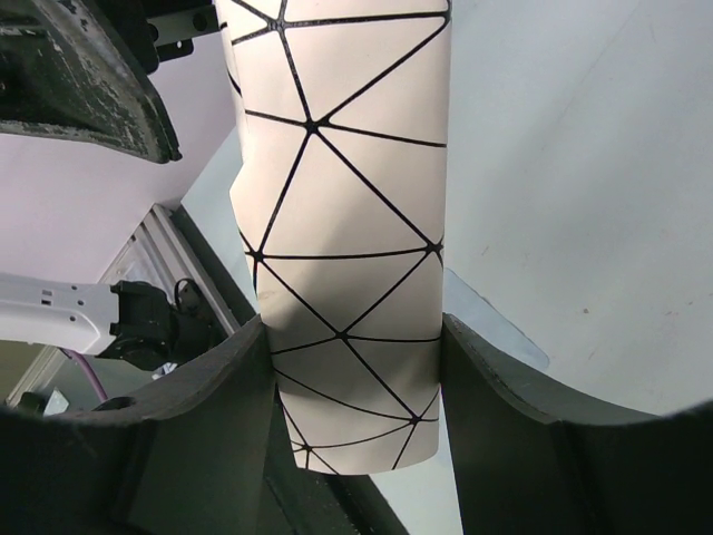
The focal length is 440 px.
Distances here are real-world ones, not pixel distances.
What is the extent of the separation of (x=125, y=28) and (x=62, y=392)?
801mm

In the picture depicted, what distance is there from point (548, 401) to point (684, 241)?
1.135ft

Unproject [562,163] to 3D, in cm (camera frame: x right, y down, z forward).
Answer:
(18.7, -10.0, 40.4)

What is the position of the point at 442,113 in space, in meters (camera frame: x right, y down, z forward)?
(0.019, -0.037, 0.103)

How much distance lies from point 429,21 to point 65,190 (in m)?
0.745

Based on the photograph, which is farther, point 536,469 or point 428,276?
point 428,276

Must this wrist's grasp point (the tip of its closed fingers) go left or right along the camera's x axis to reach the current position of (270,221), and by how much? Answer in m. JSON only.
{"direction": "left", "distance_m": 0.022}

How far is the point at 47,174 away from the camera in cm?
63.8

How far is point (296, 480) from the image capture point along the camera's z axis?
45.7 centimetres

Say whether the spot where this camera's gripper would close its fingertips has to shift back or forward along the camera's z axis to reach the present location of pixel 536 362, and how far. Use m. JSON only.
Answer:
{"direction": "forward", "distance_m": 0.219}

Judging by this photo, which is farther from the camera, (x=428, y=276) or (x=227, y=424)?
(x=428, y=276)

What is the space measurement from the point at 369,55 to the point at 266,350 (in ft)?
0.266

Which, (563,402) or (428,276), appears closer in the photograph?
(563,402)

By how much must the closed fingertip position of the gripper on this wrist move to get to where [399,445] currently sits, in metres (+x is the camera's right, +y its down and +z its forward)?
(0.014, 0.040, -0.007)

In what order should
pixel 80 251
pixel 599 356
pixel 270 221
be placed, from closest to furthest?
pixel 270 221 < pixel 599 356 < pixel 80 251

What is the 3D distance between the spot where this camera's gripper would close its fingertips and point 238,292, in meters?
0.473

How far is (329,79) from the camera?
0.309ft

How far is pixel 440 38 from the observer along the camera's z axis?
3.71 inches

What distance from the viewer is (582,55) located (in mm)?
422

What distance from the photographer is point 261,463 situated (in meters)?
0.117

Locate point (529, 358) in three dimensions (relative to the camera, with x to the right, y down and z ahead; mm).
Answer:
(144, 75, 372)

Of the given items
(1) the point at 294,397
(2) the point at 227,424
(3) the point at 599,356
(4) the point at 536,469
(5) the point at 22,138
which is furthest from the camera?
(5) the point at 22,138

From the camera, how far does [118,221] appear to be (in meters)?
0.744

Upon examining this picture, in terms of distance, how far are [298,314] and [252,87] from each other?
0.192 feet

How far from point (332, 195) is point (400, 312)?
0.038 meters

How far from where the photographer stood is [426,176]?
0.349 ft

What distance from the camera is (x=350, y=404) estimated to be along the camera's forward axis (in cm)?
13.5
